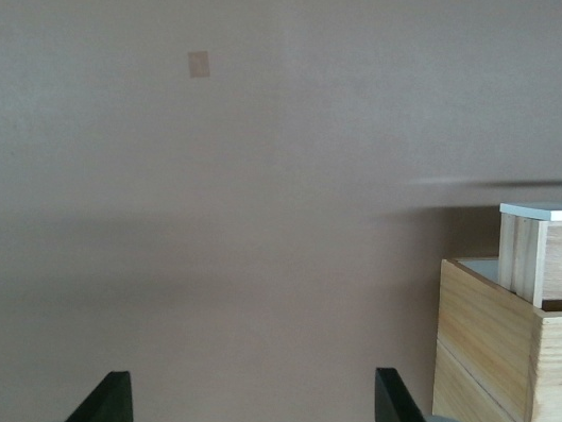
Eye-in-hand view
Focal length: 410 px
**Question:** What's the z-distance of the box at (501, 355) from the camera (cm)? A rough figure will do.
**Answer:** The depth is 40 cm.

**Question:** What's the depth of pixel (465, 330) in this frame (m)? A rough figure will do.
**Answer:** About 0.47 m from the camera.

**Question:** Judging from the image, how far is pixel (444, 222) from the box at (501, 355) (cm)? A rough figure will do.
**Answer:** approx 19 cm

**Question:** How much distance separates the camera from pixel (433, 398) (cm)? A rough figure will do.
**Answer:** Somewhere near 56 cm.

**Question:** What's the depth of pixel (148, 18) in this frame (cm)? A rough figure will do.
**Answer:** Maybe 49 cm.

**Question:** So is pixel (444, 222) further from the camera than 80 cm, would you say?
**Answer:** no

